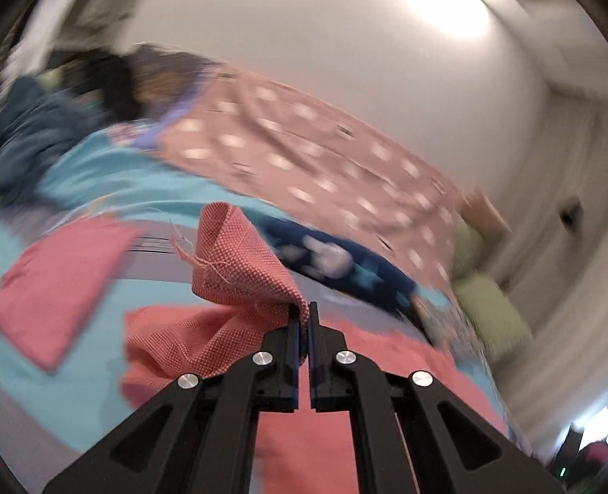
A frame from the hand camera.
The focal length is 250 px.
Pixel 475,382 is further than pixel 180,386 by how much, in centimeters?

Close to 38 cm.

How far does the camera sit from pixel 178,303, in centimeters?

Estimated at 26 cm.

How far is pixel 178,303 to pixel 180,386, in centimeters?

About 24 cm apart.

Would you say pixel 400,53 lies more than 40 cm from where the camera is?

Yes

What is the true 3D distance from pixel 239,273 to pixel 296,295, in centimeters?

roughly 3 cm

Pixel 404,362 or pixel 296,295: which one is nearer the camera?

Pixel 296,295 is closer to the camera.

